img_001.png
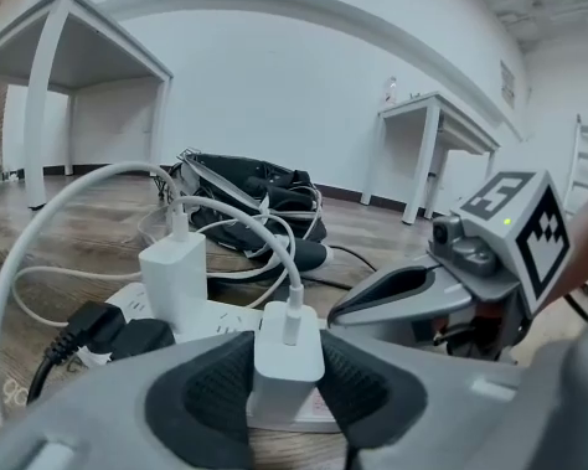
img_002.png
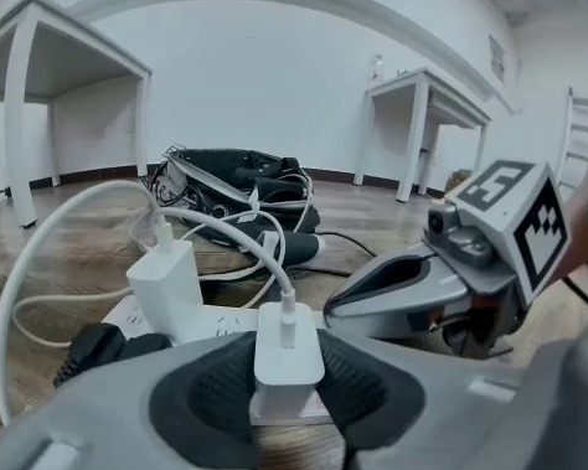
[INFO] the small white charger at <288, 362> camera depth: 7.9 centimetres.
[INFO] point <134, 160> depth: 104.1 centimetres.
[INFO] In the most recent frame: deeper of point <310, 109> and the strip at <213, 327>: Point <310, 109>.
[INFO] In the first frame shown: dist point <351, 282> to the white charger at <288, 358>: 24.2 centimetres.
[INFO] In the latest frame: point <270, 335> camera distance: 9.0 centimetres.
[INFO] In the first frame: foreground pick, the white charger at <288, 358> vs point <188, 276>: The white charger at <288, 358>.
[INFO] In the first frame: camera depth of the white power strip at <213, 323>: 13.7 centimetres.
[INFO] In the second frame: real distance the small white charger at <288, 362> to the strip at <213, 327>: 8.9 centimetres.
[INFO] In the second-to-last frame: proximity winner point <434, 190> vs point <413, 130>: Point <413, 130>.
